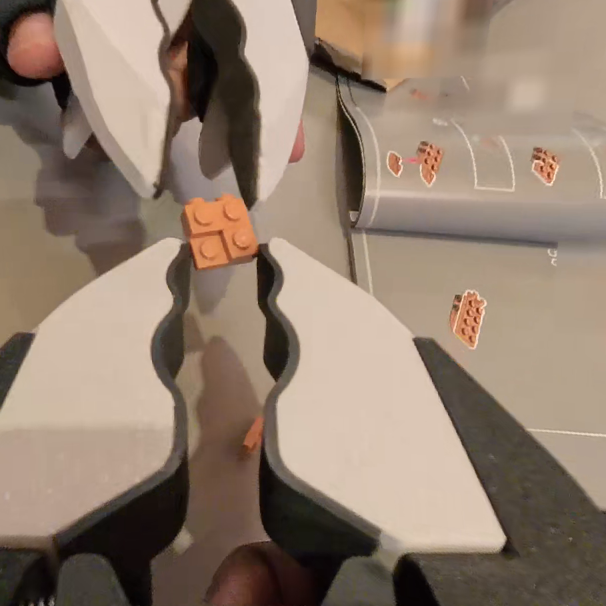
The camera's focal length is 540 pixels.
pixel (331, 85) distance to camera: 0.324 m
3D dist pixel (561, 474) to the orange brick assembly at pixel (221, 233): 0.089 m
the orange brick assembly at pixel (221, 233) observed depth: 0.135 m
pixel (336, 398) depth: 0.085 m
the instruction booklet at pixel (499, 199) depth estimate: 0.251 m
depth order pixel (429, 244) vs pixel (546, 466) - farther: pixel (429, 244)
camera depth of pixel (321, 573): 0.077 m
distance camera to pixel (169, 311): 0.098 m
